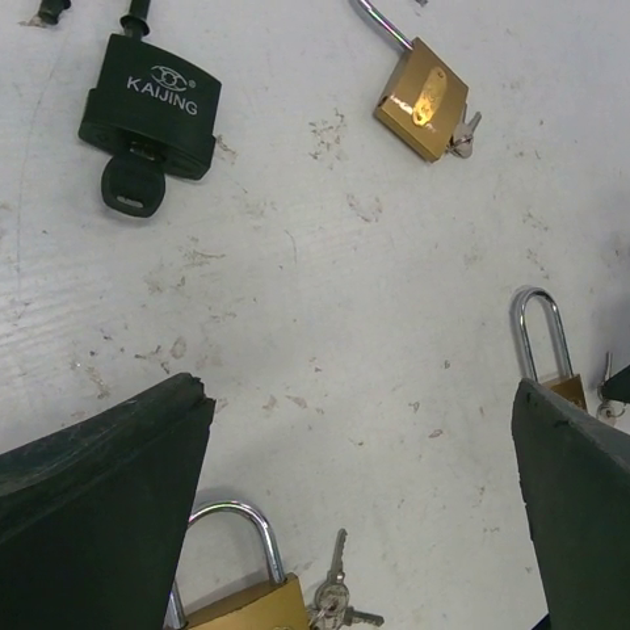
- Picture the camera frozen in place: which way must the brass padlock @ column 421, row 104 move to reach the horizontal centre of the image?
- left
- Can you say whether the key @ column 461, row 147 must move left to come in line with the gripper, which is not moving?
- yes
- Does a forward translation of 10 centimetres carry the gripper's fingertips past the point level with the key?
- no
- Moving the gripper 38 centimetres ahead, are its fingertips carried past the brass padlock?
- yes
